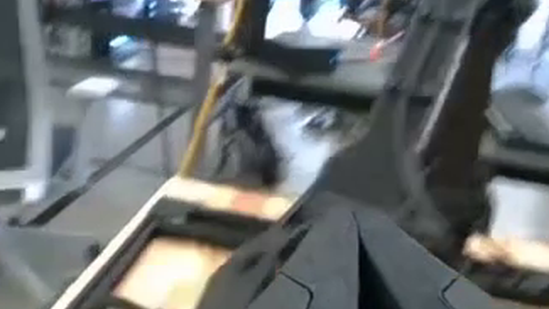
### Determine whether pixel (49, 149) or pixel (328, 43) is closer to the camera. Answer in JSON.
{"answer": "pixel (328, 43)"}

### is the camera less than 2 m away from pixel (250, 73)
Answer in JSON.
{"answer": true}

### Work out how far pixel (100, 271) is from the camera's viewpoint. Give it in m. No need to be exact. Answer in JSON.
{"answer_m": 0.6}

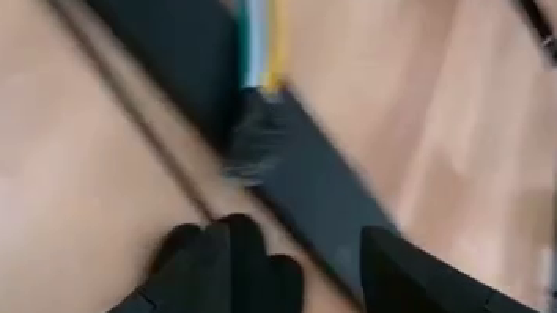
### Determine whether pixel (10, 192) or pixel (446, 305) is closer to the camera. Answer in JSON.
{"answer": "pixel (446, 305)"}

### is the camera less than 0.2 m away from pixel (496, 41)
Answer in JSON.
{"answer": false}

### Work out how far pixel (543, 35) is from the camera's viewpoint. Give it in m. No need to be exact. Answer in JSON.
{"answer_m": 0.5}

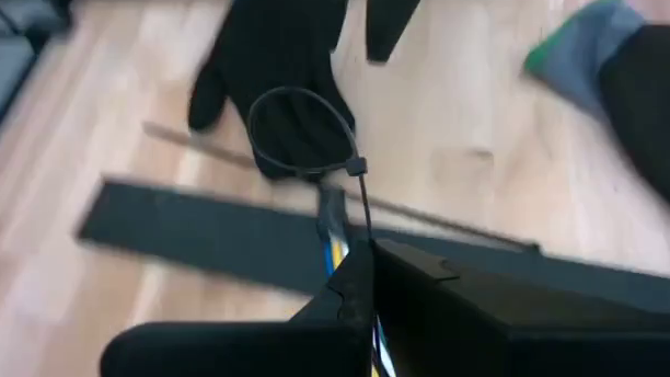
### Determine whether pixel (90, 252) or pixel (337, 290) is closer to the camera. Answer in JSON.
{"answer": "pixel (337, 290)"}

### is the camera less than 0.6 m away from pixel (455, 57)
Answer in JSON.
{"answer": true}

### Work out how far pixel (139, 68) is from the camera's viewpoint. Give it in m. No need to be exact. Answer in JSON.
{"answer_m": 0.3}

